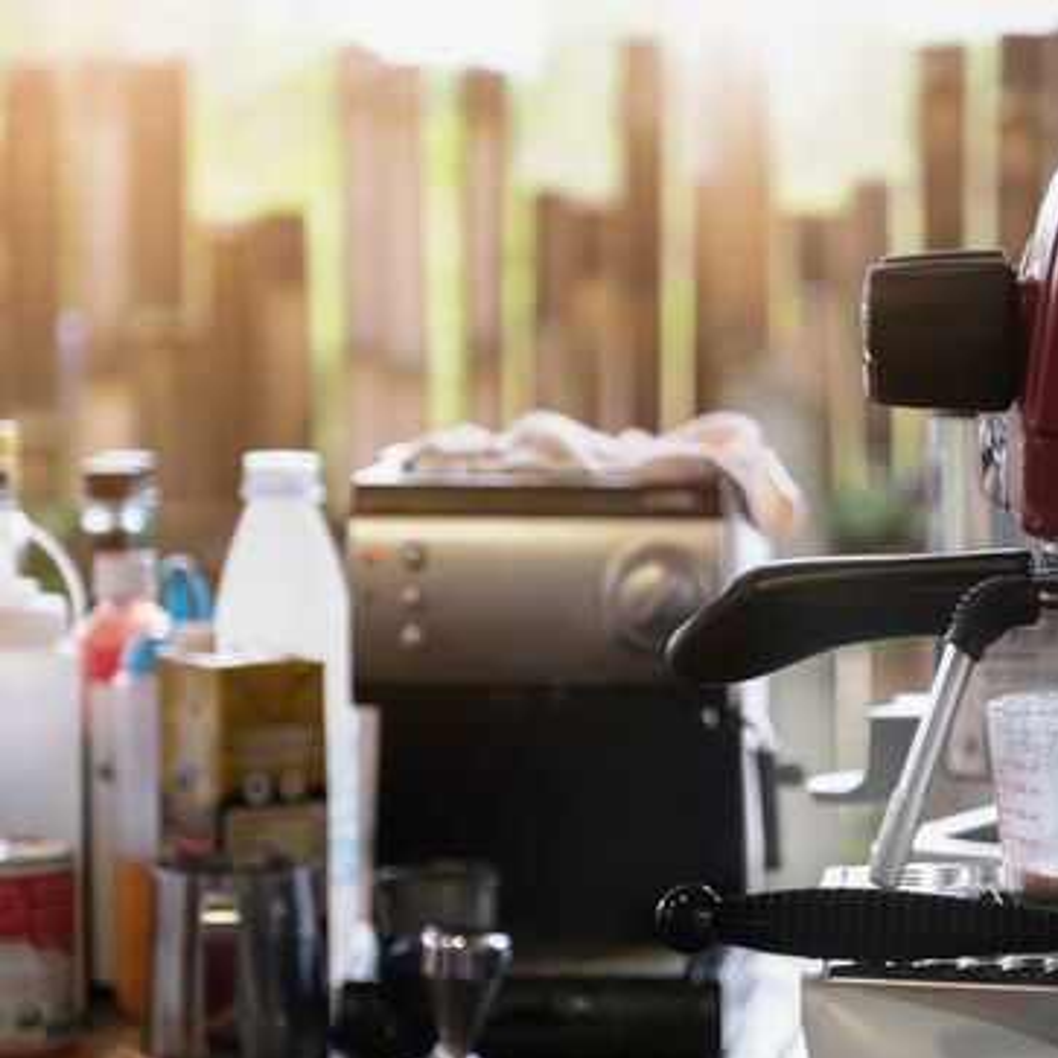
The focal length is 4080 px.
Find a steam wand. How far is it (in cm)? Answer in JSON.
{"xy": [963, 660], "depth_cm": 125.1}
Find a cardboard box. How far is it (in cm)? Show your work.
Pixel: (243, 756)
Opposite edges: (220, 654), (260, 852)
Size in pixels = √((260 − 220)² + (852 − 654)²) = 202 px
True size ≈ 8.7 cm
Depth = focal length × true size / size in pixels = 4080 × 8.7 / 202 = 175.7 cm
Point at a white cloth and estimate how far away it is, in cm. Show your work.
Pixel: (619, 459)
Opposite edges: (389, 447), (791, 476)
Size in pixels = √((791 − 389)² + (476 − 447)²) = 403 px
True size ≈ 18.4 cm
Depth = focal length × true size / size in pixels = 4080 × 18.4 / 403 = 186.3 cm
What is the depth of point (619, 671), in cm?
177.4
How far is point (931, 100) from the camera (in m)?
2.26
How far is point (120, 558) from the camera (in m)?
1.88
